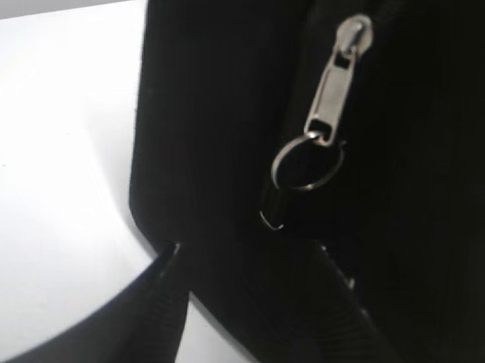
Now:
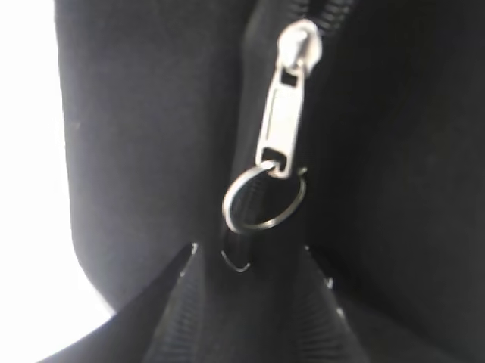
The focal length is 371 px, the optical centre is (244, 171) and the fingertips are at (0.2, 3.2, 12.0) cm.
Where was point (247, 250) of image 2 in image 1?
[283, 212]
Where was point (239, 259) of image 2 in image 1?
[275, 219]
